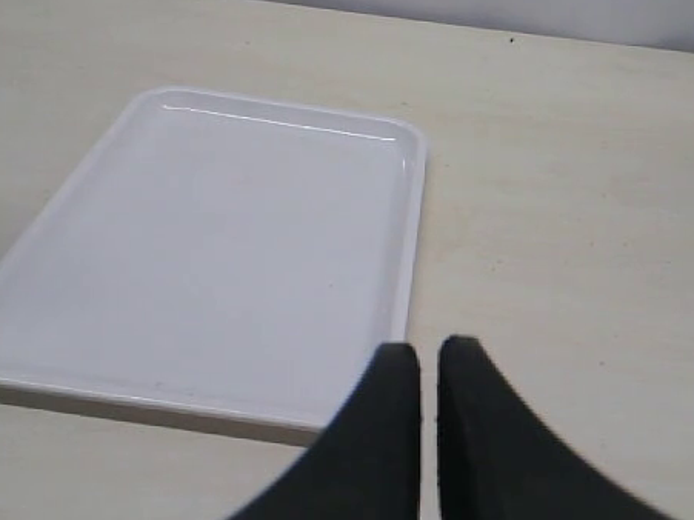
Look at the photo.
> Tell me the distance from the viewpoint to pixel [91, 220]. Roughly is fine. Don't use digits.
four hundred twenty-six millimetres
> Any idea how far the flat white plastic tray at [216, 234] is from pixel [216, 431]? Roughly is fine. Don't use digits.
one hundred twenty-eight millimetres
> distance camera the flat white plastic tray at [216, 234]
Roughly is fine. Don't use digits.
four hundred twenty-five millimetres
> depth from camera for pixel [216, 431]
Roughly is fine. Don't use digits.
three hundred thirty-two millimetres
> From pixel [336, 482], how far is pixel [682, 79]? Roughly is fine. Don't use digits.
six hundred forty-four millimetres
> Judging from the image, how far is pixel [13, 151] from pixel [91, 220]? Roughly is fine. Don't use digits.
ninety millimetres
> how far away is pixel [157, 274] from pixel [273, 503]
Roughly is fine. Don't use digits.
three hundred thirty-seven millimetres
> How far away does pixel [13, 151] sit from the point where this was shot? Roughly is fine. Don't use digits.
four hundred seventy-three millimetres
